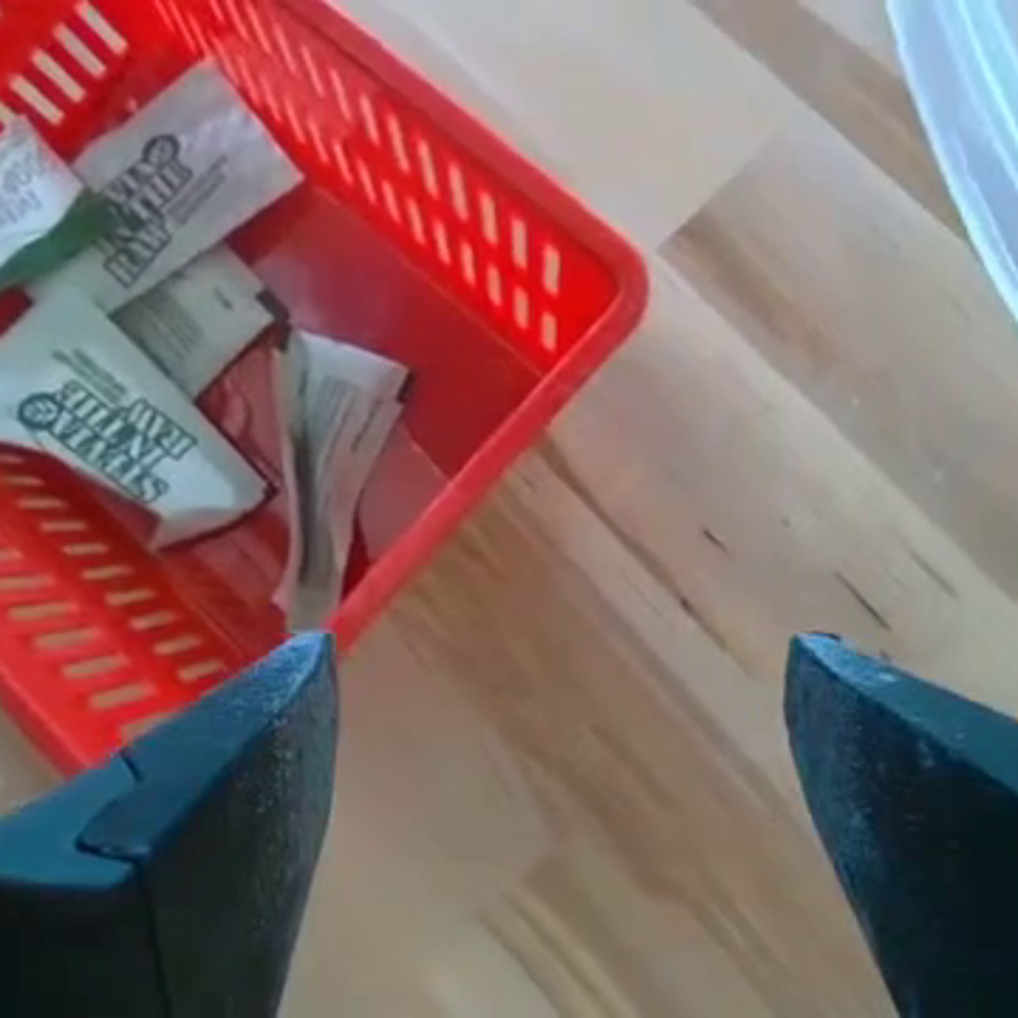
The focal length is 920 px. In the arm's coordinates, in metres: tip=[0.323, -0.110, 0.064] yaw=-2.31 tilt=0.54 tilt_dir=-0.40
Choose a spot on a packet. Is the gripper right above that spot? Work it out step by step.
Packet: at (60, 394)
Where the gripper would land: (610, 662)
Gap right in the image ≈ -0.109 m
Gap up in the image ≈ 0.052 m
Image right, in the arm's axes = (cos(yaw), sin(yaw)) = (cos(-2.31), sin(-2.31)) = (-0.674, -0.739)
Image up, in the arm's axes = (-sin(yaw), cos(yaw)) = (0.739, -0.674)
Move = gap right * image right + gap up * image up = -0.109 * (-0.674, -0.739) + 0.052 * (0.739, -0.674) = (0.112, 0.046) m
Goal = tip + move = (0.323, -0.110) + (0.112, 0.046) = (0.435, -0.064) m
Length of the move = sqrt(0.112^2 + 0.046^2) = 0.121 m
Lined up (within 0.02 m)? 0.121 >= 0.02, so no
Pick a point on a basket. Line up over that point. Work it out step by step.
Basket: at (431, 255)
Where the gripper would land: (610, 662)
Gap right in the image ≈ -0.034 m
Gap up in the image ≈ 0.082 m
Image right, in the arm's axes = (cos(yaw), sin(yaw)) = (cos(-2.31), sin(-2.31)) = (-0.674, -0.739)
Image up, in the arm's axes = (-sin(yaw), cos(yaw)) = (0.739, -0.674)
Move = gap right * image right + gap up * image up = -0.034 * (-0.674, -0.739) + 0.082 * (0.739, -0.674) = (0.084, -0.030) m
Goal = tip + move = (0.323, -0.110) + (0.084, -0.030) = (0.407, -0.140) m
Length of the move = sqrt(0.084^2 + (-0.030)^2) = 0.089 m
Lined up already (within 0.02 m)? 0.089 >= 0.02, so no
